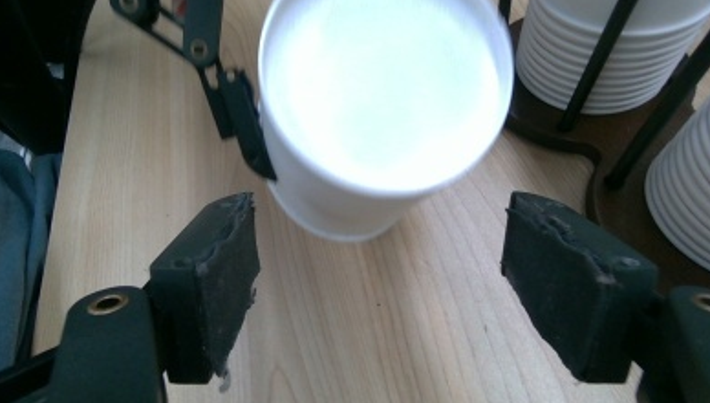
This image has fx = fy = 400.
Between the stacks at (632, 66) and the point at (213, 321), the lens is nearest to the point at (213, 321).
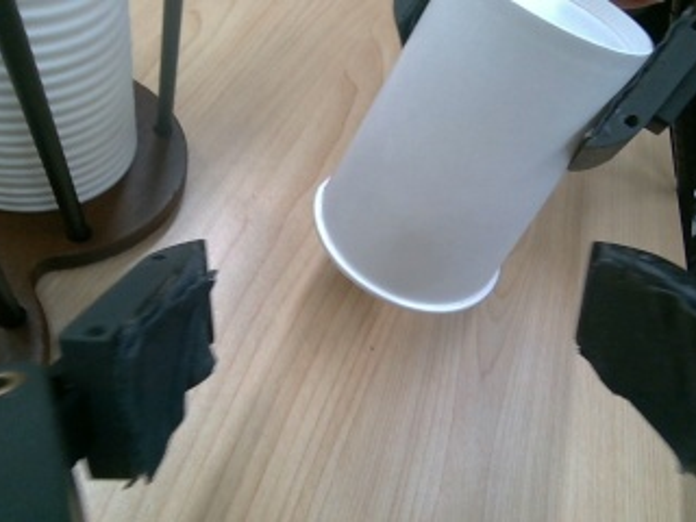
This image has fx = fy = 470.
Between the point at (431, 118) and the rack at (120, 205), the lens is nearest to the point at (431, 118).
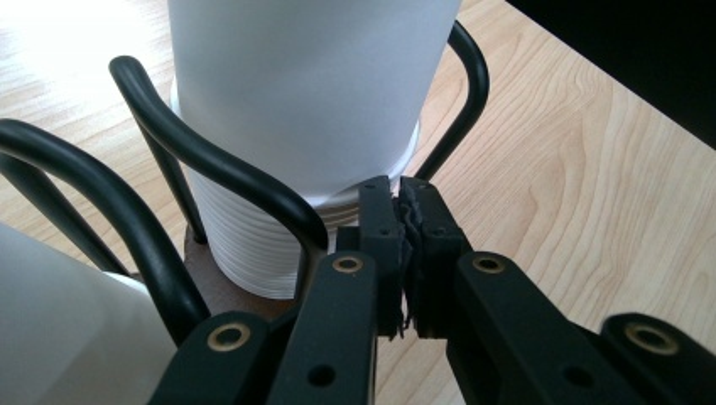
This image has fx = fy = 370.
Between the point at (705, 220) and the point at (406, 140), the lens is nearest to the point at (406, 140).
